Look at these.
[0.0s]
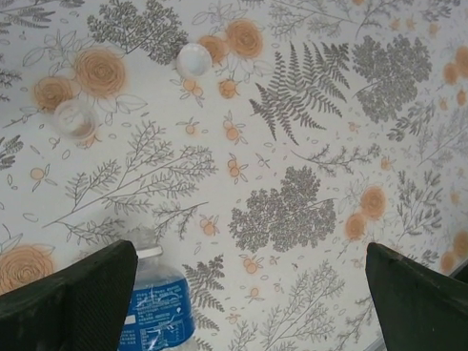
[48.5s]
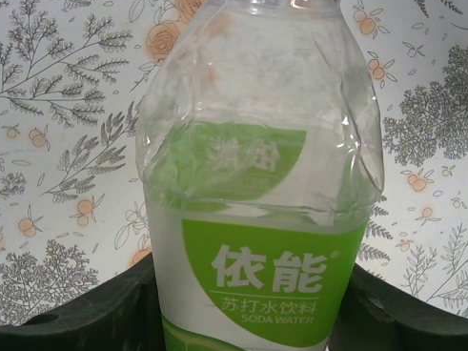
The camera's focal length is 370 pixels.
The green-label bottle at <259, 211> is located 68 mm from the end effector's fingertips.
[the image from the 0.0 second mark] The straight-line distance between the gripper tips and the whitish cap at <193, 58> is 247 mm.
